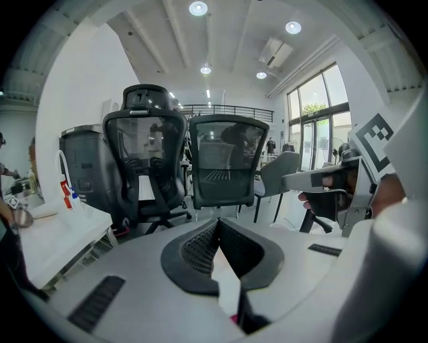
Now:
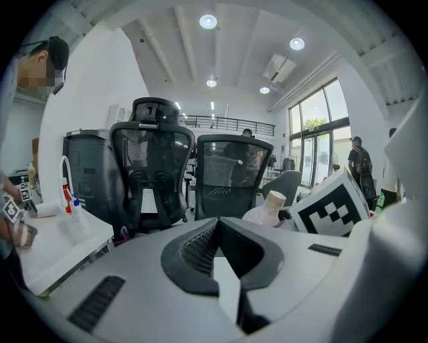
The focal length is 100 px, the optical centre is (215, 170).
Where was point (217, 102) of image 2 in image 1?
[212, 90]
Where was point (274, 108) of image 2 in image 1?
[272, 94]
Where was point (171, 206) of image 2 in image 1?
[169, 192]
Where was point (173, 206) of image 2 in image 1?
[171, 192]
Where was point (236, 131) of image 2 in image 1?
hidden
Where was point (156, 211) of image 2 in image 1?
[153, 197]
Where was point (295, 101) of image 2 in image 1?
[293, 86]
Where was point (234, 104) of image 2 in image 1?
[230, 91]
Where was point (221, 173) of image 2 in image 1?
[217, 156]
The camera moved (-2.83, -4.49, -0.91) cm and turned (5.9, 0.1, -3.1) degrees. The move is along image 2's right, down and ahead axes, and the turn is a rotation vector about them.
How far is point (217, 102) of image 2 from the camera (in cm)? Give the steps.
Same point in image 1: (212, 90)
Lens distortion: too large to triangulate
Estimated depth ≈ 515.2 cm
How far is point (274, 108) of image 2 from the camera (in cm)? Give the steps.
Same point in image 1: (272, 94)
Lens distortion: too large to triangulate
Estimated depth ≈ 500.5 cm
